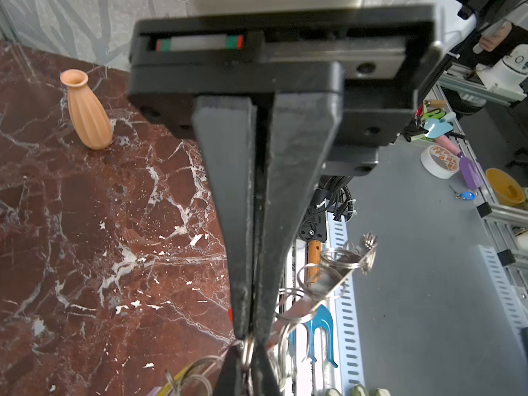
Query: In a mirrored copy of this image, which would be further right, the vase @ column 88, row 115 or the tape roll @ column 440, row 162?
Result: the vase
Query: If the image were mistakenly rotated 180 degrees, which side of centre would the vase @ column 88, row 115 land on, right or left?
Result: right
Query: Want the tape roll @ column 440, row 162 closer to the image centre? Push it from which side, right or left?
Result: right
